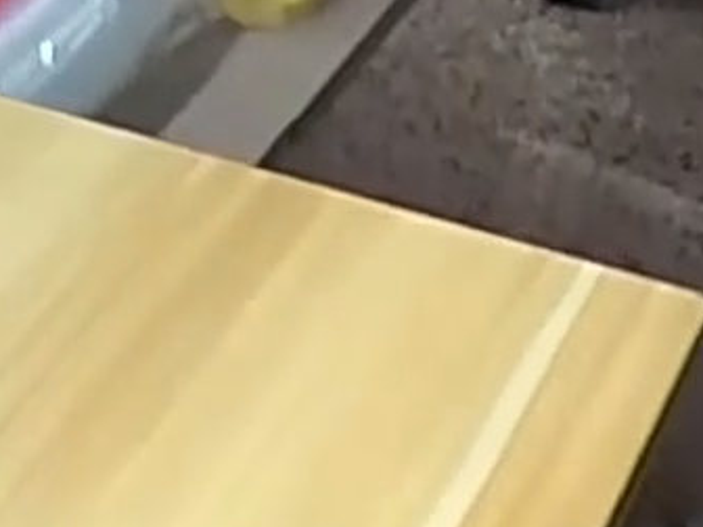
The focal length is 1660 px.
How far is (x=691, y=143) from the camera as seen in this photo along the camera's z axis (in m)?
1.472

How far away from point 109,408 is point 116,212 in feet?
0.226

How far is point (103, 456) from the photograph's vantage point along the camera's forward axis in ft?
1.362

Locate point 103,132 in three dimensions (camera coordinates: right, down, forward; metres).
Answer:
(-0.074, -0.039, 0.495)

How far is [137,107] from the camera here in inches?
31.86

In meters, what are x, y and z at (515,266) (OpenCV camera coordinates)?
(0.044, 0.001, 0.448)

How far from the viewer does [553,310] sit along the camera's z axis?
1.440ft

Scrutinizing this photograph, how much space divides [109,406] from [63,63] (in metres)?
0.352

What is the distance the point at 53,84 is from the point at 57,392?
13.54 inches

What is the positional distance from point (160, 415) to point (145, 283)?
45mm

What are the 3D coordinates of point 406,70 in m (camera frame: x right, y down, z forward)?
(0.053, -0.185, 1.574)

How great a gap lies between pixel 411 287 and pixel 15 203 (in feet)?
0.381

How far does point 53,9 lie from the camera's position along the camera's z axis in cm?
73.9

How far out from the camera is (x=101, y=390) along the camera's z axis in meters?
0.429

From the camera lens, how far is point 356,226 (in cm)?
46.6

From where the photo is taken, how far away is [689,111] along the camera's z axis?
58.76 inches

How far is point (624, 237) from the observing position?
4.680 feet
